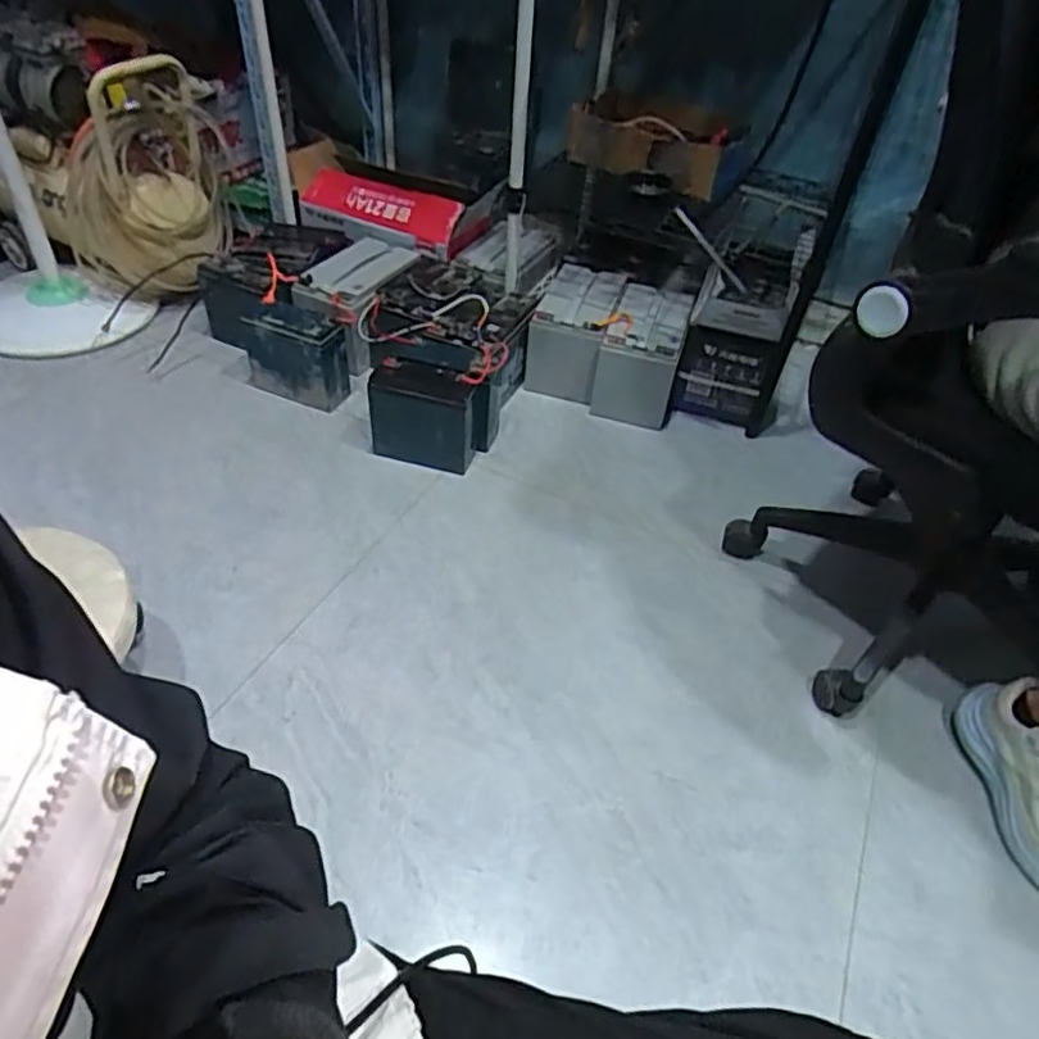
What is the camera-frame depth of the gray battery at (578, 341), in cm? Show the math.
Opposite edges: (587, 268), (548, 396)
Physical span across the view: about 28.8 cm
Apparent span = sqrt((587 - 548)^2 + (396 - 268)^2) = 134 px
Focal length: about 720 px
Distance from the camera = focal length * physical span / apparent span = 720 * 28.8 / 134 = 154.7 cm
